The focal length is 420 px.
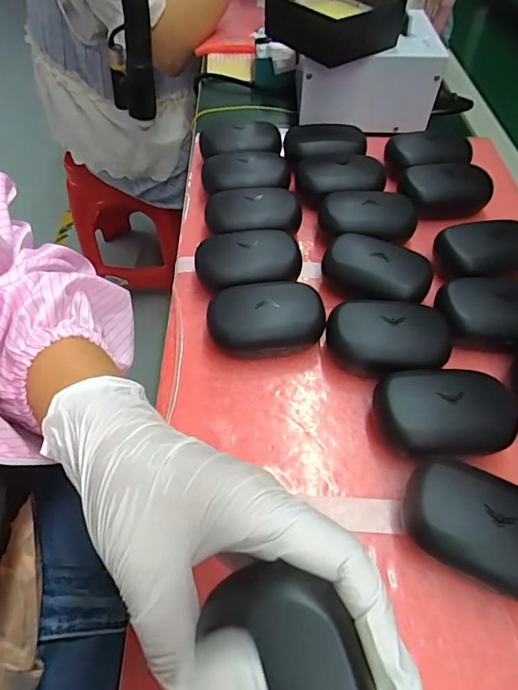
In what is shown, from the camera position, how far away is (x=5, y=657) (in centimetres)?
21.7

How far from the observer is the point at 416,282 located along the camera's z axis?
32.3 cm

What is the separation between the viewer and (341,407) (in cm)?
29.8

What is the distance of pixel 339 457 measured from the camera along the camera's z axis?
277 millimetres

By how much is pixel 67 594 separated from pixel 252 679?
0.21 meters

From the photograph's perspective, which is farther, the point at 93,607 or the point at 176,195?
the point at 176,195

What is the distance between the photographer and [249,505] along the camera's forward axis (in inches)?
6.09

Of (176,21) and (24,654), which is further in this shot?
(176,21)

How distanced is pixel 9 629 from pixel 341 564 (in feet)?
0.63

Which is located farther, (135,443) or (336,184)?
(336,184)

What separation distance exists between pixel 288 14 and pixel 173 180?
59.9cm

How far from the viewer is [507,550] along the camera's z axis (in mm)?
214

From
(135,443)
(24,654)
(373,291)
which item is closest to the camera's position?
(135,443)

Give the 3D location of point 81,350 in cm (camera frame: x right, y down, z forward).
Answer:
(-10.1, 0.3, 24.2)

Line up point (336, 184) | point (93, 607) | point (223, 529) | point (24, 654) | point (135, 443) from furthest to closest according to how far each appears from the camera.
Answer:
point (336, 184) → point (93, 607) → point (24, 654) → point (135, 443) → point (223, 529)

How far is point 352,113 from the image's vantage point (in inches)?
20.67

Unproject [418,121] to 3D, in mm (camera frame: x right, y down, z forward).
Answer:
(202, -284, 536)

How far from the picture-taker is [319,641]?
13.8cm

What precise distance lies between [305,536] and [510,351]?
24.6cm

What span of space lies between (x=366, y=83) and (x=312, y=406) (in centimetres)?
37.8

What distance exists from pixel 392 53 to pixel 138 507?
1.664 ft

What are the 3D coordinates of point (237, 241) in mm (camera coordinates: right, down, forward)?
(-18, -85, 346)

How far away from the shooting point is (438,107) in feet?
1.69
